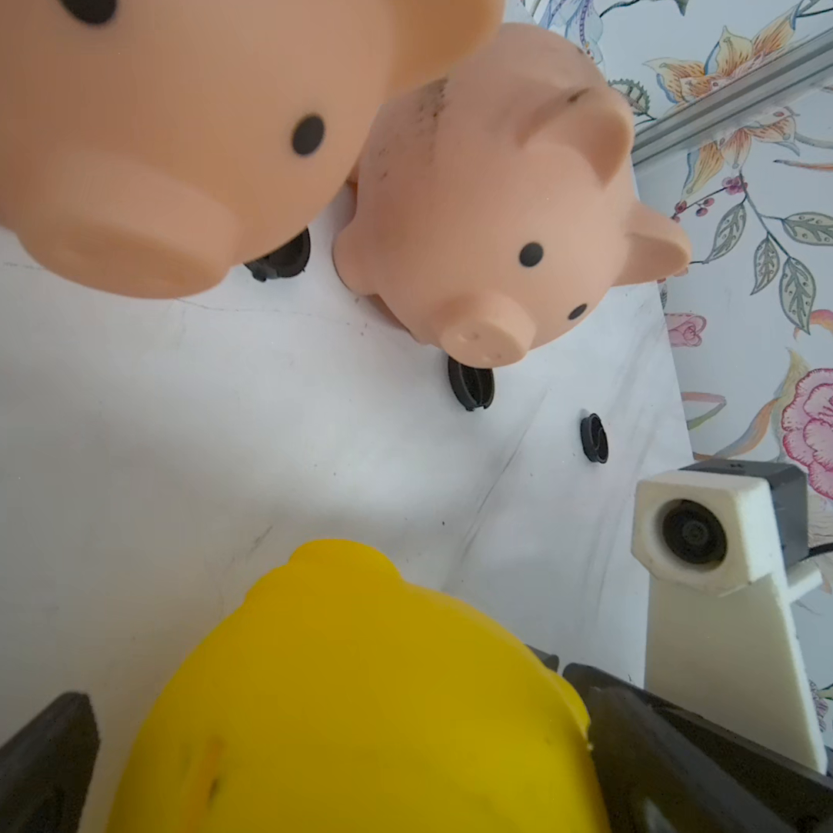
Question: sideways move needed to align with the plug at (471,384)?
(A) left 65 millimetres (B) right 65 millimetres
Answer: (B) right 65 millimetres

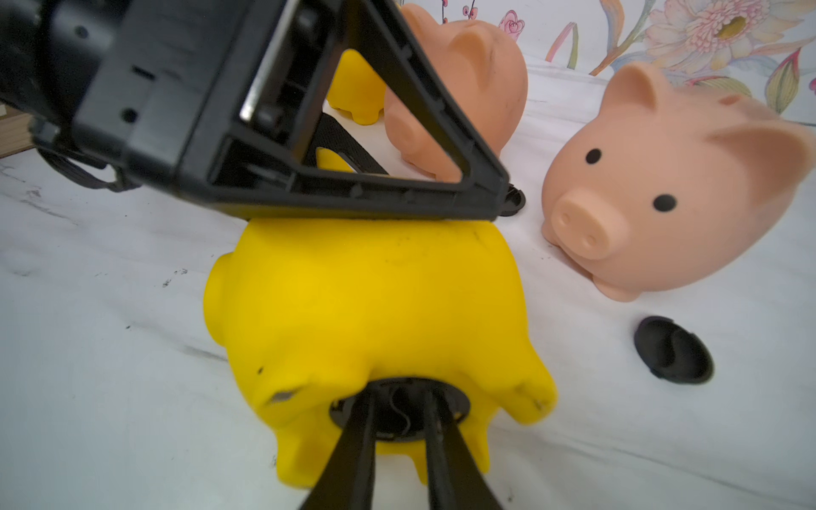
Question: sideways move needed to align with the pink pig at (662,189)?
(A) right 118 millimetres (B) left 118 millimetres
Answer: (A) right 118 millimetres

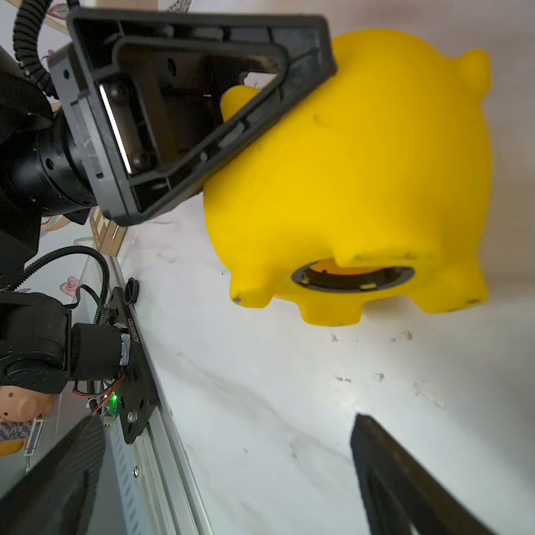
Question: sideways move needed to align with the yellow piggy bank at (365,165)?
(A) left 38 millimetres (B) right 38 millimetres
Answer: (B) right 38 millimetres

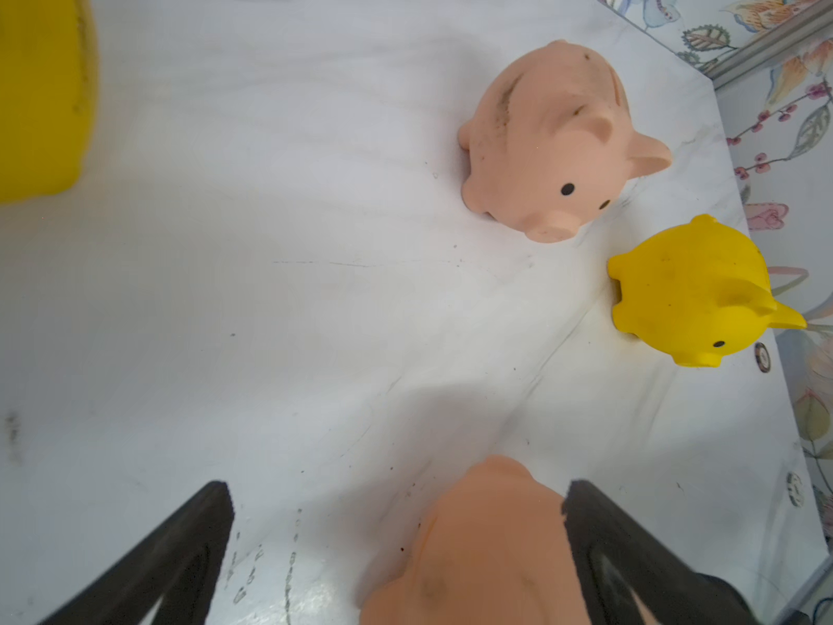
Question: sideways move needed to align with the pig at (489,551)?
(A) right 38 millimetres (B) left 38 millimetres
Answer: (A) right 38 millimetres

